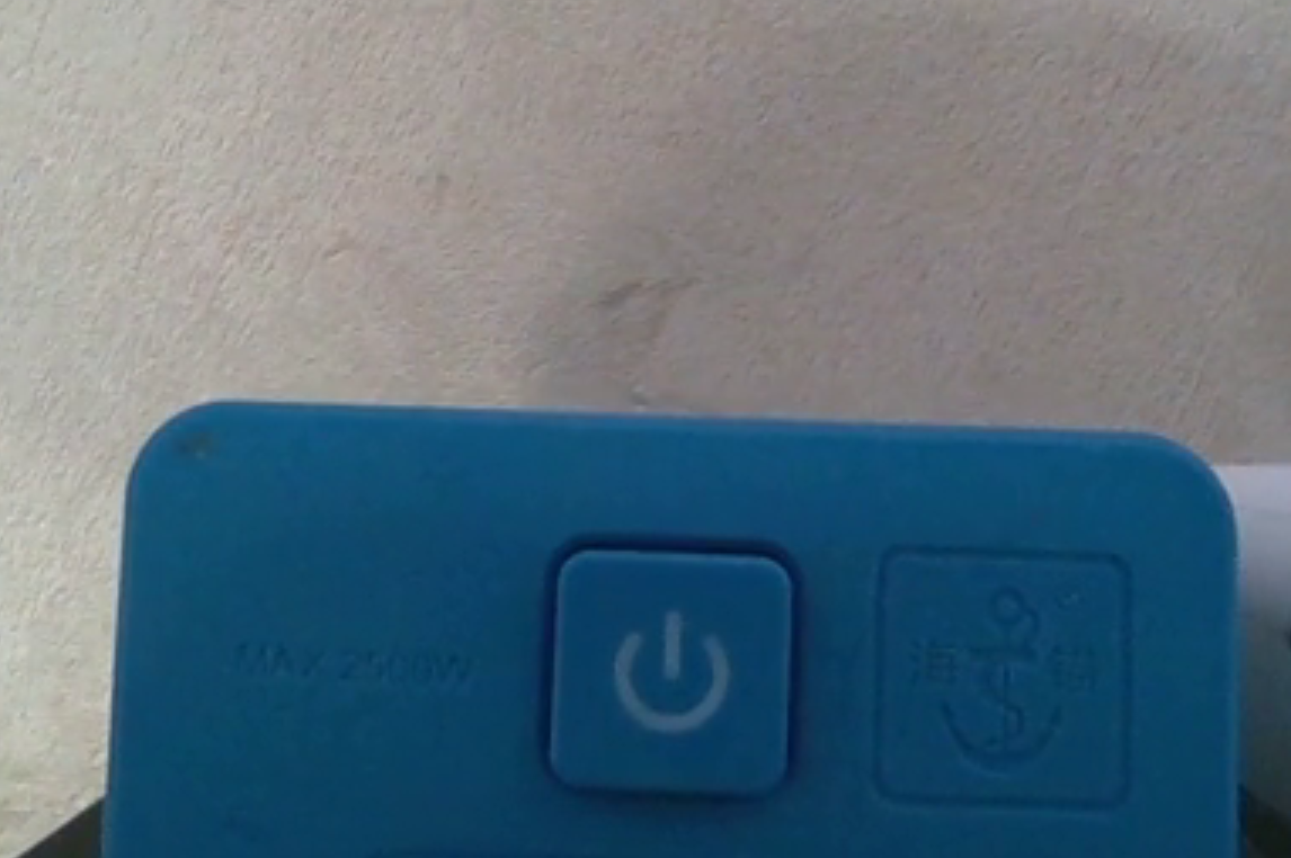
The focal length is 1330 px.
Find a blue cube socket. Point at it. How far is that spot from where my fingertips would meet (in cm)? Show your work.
Where the fingertips would meet: at (662, 831), depth ≈ 9.6 cm
Blue cube socket: at (626, 802), depth ≈ 6.5 cm
Ahead = object depth - fingertip depth = 6.5 - 9.6 = -3.1 cm
Right of the fingertips ≈ -0.2 cm
Down from the fingertips ≈ -1.2 cm
Straight-line distance = √(ahead² + right² + down²) = √((-3.1)² + (-0.2)² + (-1.2)²) = 3.3 cm
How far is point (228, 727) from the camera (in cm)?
6.6
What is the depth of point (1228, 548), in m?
0.066
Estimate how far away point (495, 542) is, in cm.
6.7
